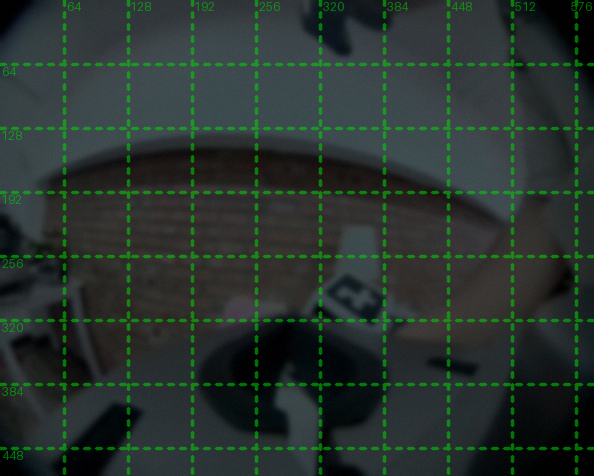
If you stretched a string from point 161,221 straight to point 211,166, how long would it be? The distance is about 32.2 centimetres.
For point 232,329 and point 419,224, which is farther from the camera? Point 419,224, I'd say.
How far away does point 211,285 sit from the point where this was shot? 55.4 centimetres from the camera.
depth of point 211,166 I'd say 57.9 centimetres.
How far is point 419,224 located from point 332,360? That's roughly 95.8 centimetres.
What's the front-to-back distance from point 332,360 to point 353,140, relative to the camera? Point 353,140 is farther by 46.9 centimetres.
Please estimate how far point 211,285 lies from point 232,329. Roughly 57.6 centimetres in a straight line.
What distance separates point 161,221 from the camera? About 53.0 centimetres.
